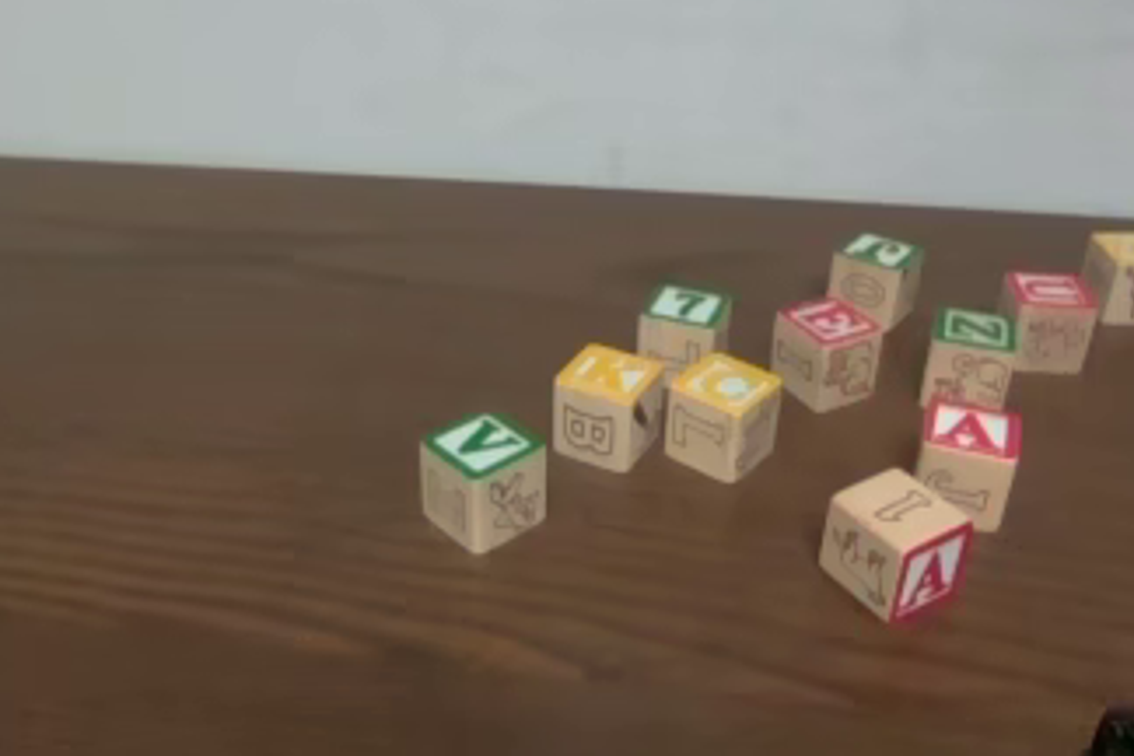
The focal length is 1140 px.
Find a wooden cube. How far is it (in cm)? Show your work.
Pixel: (484, 460)
Endpoints: (483, 414), (483, 551)
Apparent size = 551 - 414 = 137 px
Physical size: about 4.4 cm
Depth = focal length * physical size / apparent size = 1140 * 4.4 / 137 = 36.6 cm
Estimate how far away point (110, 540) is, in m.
0.370
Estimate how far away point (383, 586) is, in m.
0.352
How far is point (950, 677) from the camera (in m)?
0.320
